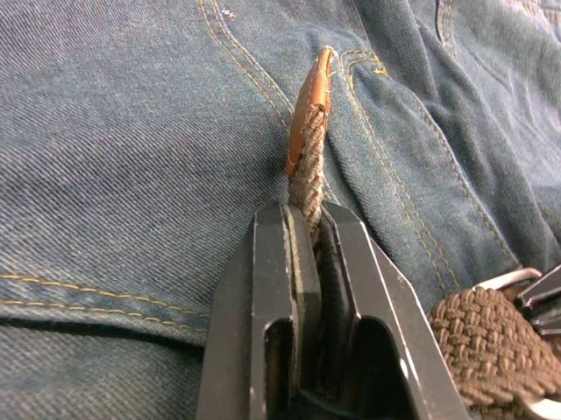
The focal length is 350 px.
camera to the spot at 455,172 distance pls
[centimeters] About 14.0 centimetres.
The spot at 138,399 vs the spot at 492,221, which is nearer the lens? The spot at 138,399.
Estimate the distance from the camera to the spot at 131,367. [centimeters] About 7.2 centimetres.
How much further away from here is the spot at 408,209 than the spot at 393,290 (centimeters)? About 6.1 centimetres.
What is the distance between the camera and the spot at 89,312 (centimeters)? About 7.2 centimetres.
Q: distance between the spot at 131,367 and the spot at 408,209 (centimeters)? About 9.7 centimetres.
The spot at 138,399 to the spot at 492,221, how far (centimeters)? About 13.5 centimetres.
